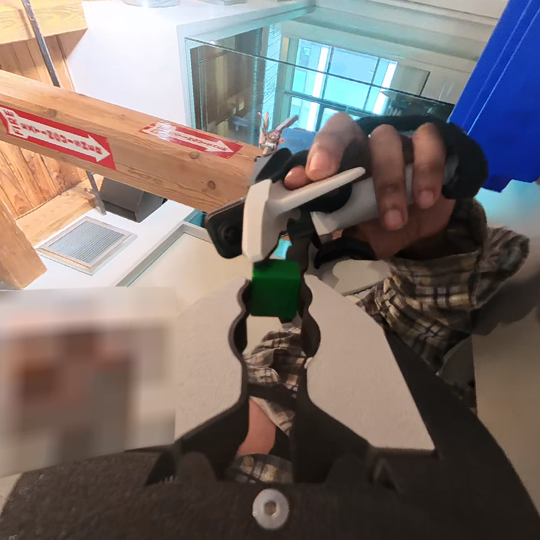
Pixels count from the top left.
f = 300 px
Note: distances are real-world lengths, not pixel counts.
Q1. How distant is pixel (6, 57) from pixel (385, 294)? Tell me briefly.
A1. Around 2922 mm, point to point.

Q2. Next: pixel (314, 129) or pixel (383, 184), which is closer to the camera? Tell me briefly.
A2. That's pixel (383, 184).

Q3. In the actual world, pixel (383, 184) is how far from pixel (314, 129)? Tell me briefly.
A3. Around 5168 mm, point to point.

